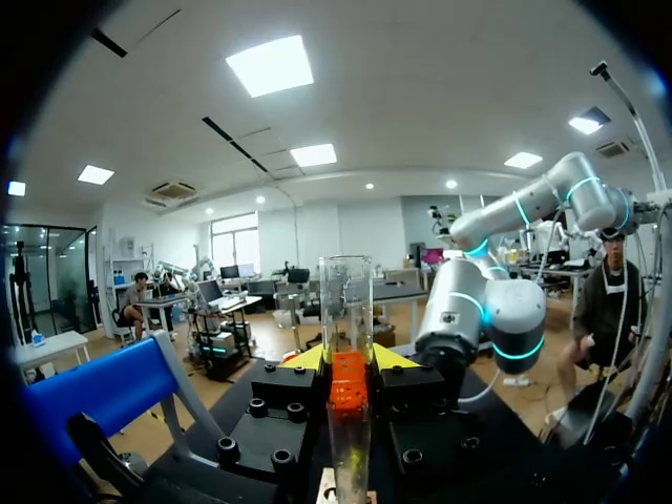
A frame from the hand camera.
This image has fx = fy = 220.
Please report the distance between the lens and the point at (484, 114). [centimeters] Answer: 182.0 cm.
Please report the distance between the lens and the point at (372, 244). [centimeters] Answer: 524.1 cm.
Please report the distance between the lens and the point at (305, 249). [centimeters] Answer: 521.0 cm.
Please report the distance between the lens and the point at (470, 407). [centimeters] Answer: 35.6 cm.
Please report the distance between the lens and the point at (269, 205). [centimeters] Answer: 494.5 cm.
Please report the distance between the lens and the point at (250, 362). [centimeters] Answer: 215.9 cm.
